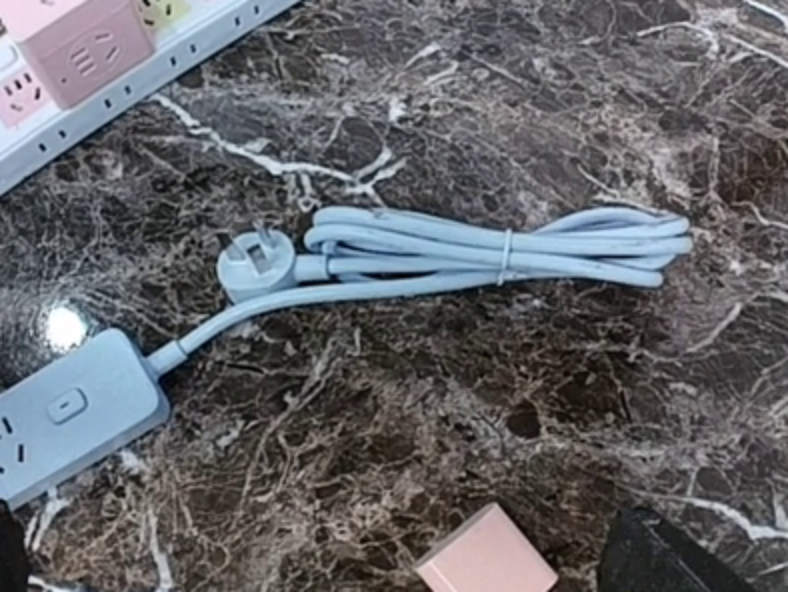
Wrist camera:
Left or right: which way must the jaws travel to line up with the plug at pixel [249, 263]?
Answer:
Left
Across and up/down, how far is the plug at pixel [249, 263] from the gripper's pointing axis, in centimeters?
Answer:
Left by 2.9 cm; down by 6.6 cm
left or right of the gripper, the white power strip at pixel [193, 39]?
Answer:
Left
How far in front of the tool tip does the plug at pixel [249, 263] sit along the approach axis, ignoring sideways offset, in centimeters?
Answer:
About 19.7 cm
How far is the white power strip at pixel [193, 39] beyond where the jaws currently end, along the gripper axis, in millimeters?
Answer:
About 296 mm
